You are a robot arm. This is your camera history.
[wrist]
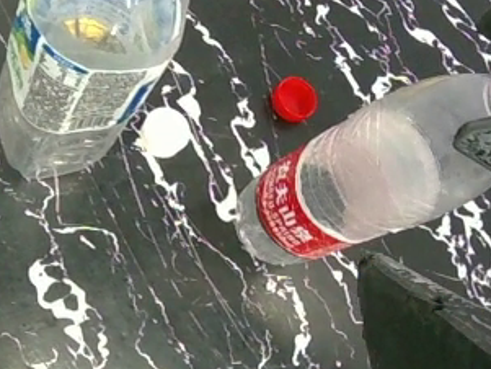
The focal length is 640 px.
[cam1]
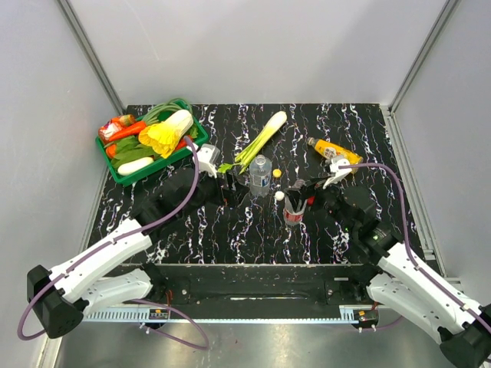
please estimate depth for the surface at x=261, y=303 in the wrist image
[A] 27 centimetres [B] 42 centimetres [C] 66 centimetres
B
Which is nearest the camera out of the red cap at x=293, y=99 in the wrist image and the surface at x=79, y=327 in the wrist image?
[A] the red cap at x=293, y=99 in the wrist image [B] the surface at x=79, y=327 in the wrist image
B
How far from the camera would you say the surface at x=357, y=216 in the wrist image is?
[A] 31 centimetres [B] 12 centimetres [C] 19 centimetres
A
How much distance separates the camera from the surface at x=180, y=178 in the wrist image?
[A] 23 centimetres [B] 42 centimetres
B
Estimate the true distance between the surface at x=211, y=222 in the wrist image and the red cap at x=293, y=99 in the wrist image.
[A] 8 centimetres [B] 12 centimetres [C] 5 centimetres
B
